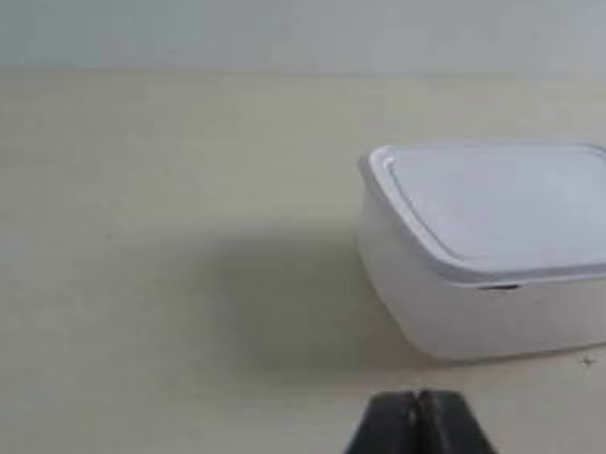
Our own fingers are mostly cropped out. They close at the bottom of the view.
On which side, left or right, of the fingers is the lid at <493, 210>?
right
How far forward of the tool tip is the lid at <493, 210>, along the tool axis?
approx. 30.6 centimetres
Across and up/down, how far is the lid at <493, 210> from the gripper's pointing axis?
right by 4.4 centimetres; down by 6.4 centimetres
